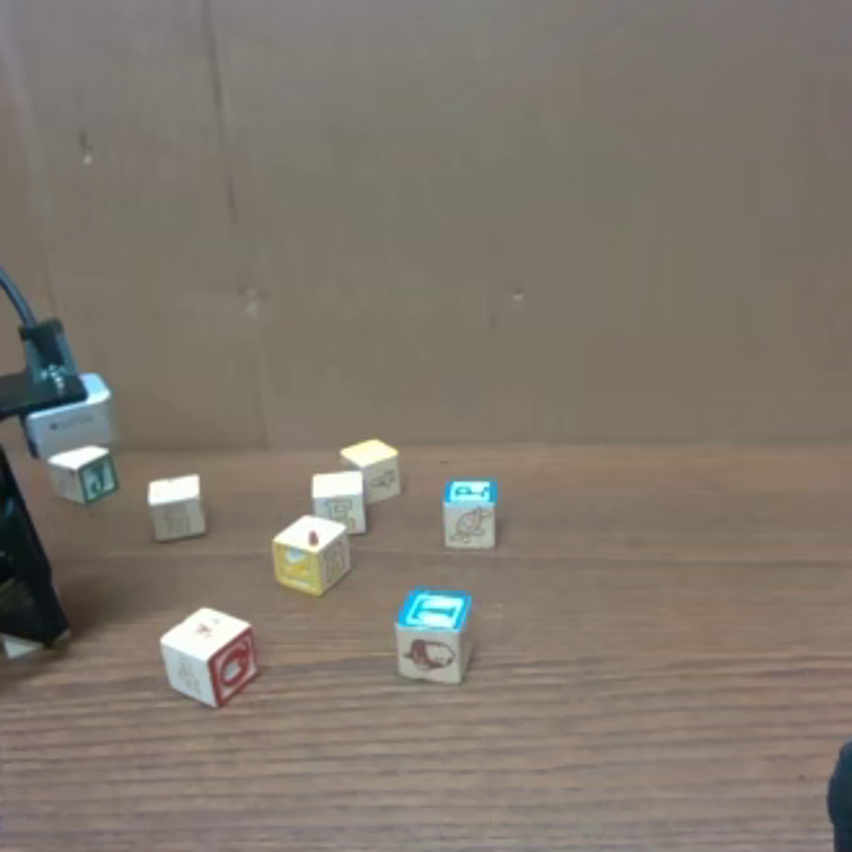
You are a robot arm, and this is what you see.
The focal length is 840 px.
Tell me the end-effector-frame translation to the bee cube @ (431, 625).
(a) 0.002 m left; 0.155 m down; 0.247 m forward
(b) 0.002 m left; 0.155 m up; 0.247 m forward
a
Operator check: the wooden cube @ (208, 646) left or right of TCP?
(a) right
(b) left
b
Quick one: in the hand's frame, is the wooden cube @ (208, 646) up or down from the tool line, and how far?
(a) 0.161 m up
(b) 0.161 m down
b
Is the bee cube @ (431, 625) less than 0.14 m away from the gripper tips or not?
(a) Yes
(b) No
b
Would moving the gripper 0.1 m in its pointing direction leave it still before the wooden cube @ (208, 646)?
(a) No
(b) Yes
b
